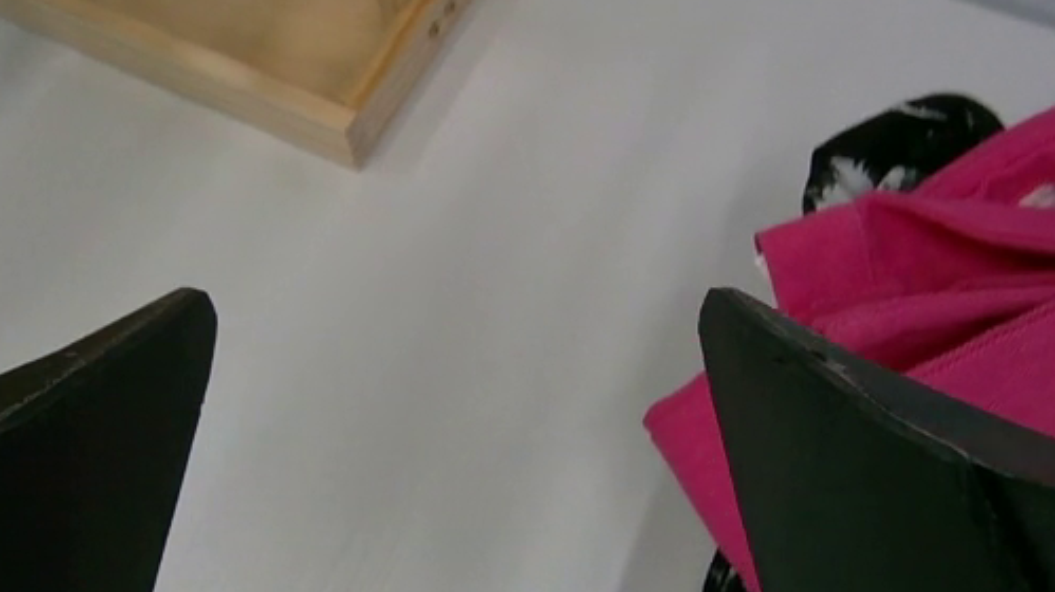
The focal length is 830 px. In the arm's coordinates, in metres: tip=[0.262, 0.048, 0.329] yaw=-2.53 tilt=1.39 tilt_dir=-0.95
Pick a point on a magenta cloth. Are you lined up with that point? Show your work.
Magenta cloth: at (994, 284)
Going straight down, the gripper lands at: (482, 542)
Gap right in the picture ≈ 0.184 m
Gap up in the picture ≈ 0.060 m
Picture right, in the arm's axes = (cos(yaw), sin(yaw)) = (cos(-2.53), sin(-2.53)) = (-0.819, -0.574)
Picture up, in the arm's axes = (-sin(yaw), cos(yaw)) = (0.574, -0.819)
Move = gap right × picture right + gap up × picture up = 0.184 × (-0.819, -0.574) + 0.060 × (0.574, -0.819) = (-0.116, -0.155) m
New position = tip + move = (0.262, 0.048) + (-0.116, -0.155) = (0.146, -0.107) m
Distance to move = √((-0.116)² + (-0.155)²) = 0.194 m
Lined up (within 0.02 m)? 0.194 ≥ 0.02, so no
